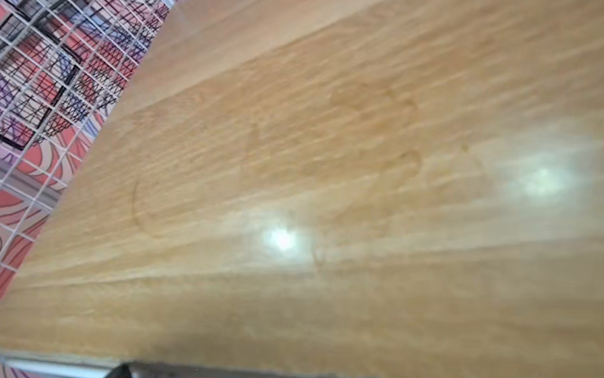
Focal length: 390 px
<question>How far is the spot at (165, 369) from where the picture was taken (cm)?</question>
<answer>9.1 cm</answer>
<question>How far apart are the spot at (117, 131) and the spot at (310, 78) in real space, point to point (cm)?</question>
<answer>12.1 cm</answer>
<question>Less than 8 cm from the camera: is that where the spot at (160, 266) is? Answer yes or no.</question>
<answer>no</answer>
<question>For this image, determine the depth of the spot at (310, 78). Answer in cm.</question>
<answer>11.8 cm</answer>
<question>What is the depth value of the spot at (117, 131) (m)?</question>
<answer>0.193 m</answer>
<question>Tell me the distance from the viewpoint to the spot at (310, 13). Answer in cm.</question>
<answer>14.3 cm</answer>
